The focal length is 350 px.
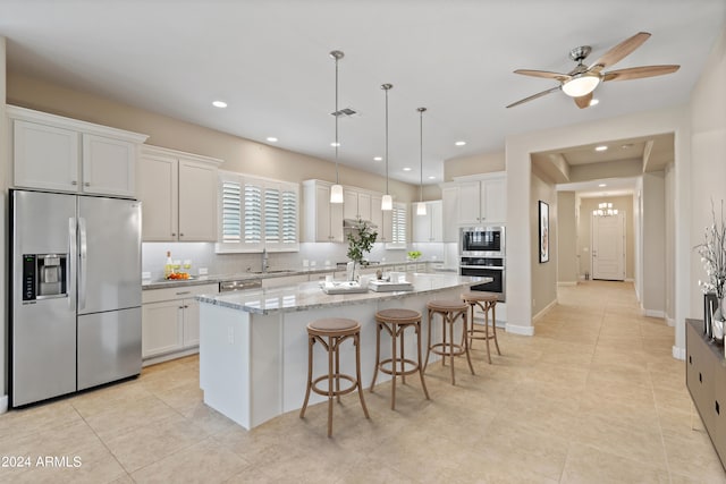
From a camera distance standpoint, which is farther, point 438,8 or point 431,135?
point 431,135

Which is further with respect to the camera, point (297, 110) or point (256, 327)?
point (297, 110)

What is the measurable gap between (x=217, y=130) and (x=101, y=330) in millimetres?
2951

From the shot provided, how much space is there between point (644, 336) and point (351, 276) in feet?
15.4

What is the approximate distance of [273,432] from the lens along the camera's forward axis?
2.55 meters

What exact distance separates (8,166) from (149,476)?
9.06ft

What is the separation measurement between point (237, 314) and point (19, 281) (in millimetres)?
1894

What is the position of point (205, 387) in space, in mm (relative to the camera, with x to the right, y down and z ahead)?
(-1334, 1233, 2975)

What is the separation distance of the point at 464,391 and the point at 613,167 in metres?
6.50

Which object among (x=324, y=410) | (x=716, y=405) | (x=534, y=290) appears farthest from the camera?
(x=534, y=290)

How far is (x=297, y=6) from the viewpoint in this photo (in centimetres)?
238

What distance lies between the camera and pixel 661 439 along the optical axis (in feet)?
8.11

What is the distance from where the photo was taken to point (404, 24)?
2.58 m

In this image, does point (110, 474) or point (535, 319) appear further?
point (535, 319)

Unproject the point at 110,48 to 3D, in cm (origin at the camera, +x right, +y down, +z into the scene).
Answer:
(-209, -161, 290)

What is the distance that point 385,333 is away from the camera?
3.43 m

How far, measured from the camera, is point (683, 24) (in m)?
2.58

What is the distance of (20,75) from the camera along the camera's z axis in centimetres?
336

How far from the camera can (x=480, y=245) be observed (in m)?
5.81

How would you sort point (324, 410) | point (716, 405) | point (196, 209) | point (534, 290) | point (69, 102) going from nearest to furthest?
point (716, 405)
point (324, 410)
point (69, 102)
point (196, 209)
point (534, 290)

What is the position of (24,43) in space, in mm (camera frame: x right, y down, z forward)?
(-2751, -1613, 2846)

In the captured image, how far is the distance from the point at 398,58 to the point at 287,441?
317cm

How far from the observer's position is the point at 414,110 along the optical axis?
4262mm
